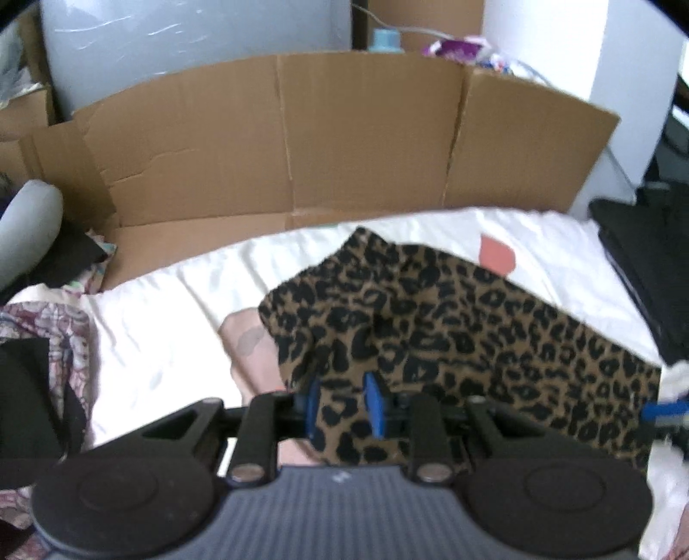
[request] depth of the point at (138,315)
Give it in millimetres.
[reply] About 276 millimetres.
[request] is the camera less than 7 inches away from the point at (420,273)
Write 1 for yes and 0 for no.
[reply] 0
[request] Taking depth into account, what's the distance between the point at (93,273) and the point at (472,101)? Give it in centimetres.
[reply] It comes to 51.1 centimetres.
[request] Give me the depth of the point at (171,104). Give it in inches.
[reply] Depth: 11.0 inches.
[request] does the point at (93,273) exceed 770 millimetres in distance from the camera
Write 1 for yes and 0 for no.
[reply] 0
